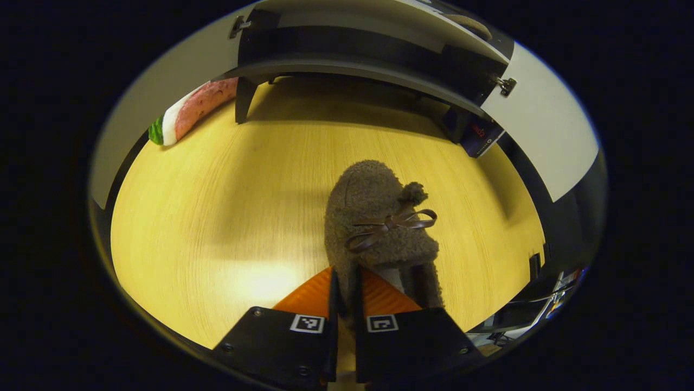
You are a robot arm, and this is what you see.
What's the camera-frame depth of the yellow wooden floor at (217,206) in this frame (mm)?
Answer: 160
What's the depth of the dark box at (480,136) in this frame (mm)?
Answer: 279
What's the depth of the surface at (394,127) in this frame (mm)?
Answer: 302
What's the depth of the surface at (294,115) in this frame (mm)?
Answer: 266
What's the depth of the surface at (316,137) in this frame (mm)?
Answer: 244
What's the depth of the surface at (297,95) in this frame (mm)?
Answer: 312
